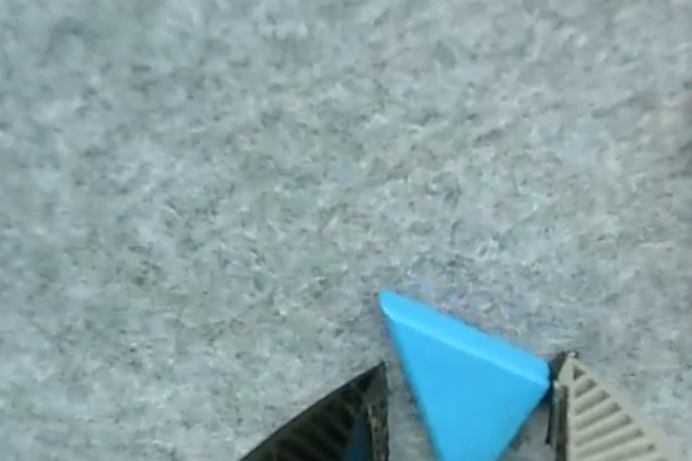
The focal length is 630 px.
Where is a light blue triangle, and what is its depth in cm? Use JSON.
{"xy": [478, 386], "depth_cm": 11.4}
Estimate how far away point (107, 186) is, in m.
0.107
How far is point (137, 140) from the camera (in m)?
0.104
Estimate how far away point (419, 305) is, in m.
0.114
